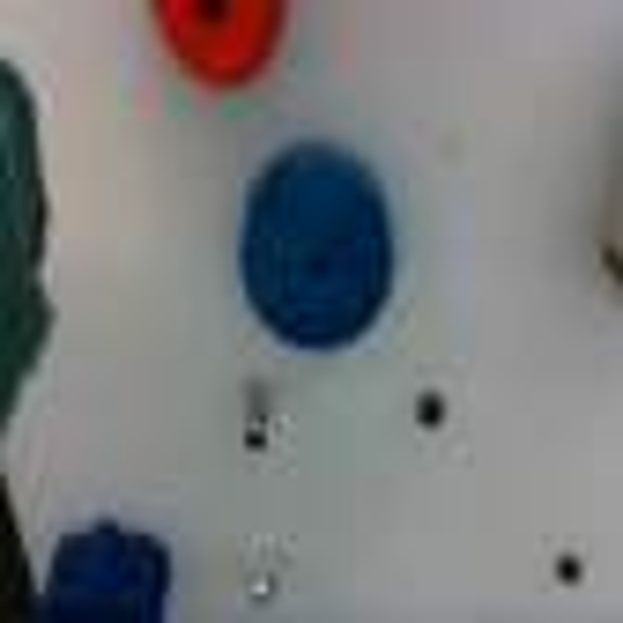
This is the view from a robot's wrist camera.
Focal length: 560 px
By my estimate, pixel (381, 196) is 27.2 centimetres from the camera.
The distance from the camera to the blue gear at (322, 248) comes out to 26.8 centimetres.
Pixel (278, 582) has a depth from the camera of 37.5 centimetres.
The estimated depth of pixel (419, 374) from the camera is 31.0 centimetres.
